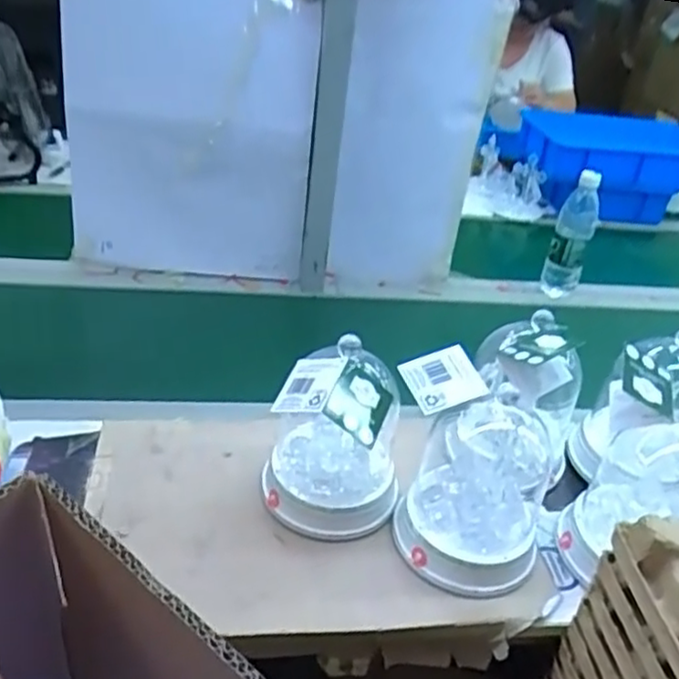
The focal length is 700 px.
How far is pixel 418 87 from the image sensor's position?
40.32 inches

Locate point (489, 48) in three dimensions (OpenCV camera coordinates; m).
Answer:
(0.224, -0.435, 1.043)

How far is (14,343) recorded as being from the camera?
114.3 cm

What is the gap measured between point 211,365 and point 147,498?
49.3cm

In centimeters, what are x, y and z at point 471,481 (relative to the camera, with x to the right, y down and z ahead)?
(14.6, 15.7, 77.0)

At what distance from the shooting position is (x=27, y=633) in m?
0.54

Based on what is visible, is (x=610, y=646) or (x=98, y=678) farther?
(x=610, y=646)

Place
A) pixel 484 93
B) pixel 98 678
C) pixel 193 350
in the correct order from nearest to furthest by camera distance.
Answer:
pixel 98 678
pixel 484 93
pixel 193 350

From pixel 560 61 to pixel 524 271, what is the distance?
96.7 cm

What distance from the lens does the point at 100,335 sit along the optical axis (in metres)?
1.18

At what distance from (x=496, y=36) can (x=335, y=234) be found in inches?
15.43

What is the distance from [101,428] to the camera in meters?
0.85

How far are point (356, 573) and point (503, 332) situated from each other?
331 mm

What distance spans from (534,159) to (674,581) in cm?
120.8

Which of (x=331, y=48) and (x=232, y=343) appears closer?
(x=331, y=48)

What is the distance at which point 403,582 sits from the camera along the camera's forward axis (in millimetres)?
707

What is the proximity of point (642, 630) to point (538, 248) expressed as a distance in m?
1.13

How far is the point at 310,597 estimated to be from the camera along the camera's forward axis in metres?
0.68

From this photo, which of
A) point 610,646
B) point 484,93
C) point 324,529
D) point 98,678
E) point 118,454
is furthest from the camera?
point 484,93

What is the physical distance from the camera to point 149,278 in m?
1.18

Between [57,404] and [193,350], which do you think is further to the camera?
[193,350]

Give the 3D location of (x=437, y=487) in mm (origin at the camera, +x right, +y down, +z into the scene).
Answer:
(108, 164, 770)

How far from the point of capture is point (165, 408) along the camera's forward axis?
0.91 meters
